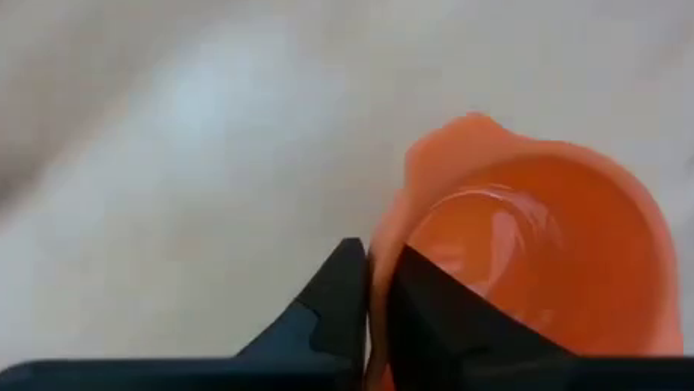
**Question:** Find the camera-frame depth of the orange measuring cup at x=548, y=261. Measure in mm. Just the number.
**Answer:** 131

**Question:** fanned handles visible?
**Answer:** nope

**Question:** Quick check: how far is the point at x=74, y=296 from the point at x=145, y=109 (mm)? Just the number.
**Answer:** 59

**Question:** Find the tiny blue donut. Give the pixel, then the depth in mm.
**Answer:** tiny blue donut not found

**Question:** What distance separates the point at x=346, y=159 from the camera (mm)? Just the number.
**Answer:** 144

